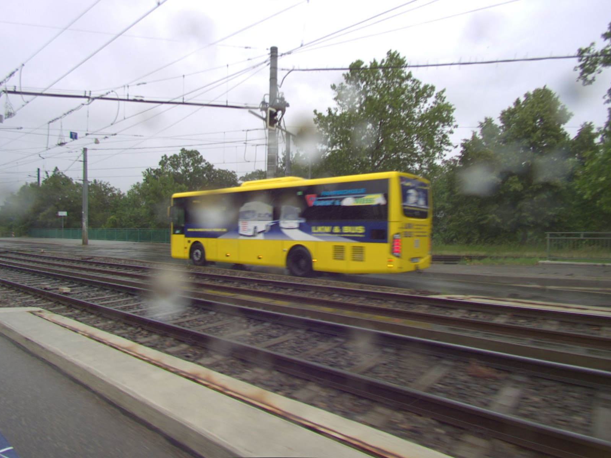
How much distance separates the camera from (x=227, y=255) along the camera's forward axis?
14.0m

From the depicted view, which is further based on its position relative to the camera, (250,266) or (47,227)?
(47,227)

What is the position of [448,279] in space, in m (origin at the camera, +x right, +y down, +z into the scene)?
(3.42, 1.19, 9.50)

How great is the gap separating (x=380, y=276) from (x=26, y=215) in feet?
203

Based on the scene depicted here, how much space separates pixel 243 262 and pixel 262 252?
1.02 meters

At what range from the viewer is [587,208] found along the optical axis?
3138 centimetres

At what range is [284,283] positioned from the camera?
10.8 meters

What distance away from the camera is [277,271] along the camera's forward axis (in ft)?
41.8

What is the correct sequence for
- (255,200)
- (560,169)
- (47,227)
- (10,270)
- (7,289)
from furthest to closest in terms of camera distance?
1. (47,227)
2. (560,169)
3. (10,270)
4. (255,200)
5. (7,289)

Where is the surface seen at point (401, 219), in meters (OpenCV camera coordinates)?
(2.48, -0.23, 10.11)

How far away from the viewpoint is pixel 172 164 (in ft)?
194

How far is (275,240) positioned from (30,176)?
26.1m

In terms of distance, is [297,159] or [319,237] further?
[297,159]

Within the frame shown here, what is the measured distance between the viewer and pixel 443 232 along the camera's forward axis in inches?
381

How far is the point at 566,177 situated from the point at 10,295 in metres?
34.8

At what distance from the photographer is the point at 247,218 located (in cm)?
1354

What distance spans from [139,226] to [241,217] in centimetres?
4540

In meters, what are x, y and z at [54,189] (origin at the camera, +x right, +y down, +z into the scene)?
(-37.29, -5.70, 53.76)

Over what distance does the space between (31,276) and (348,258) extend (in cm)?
1071

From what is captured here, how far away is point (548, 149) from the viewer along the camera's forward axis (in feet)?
92.4

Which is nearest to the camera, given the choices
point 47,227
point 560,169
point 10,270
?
point 10,270

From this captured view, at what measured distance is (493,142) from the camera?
1130 inches

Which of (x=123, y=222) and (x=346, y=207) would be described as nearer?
(x=346, y=207)
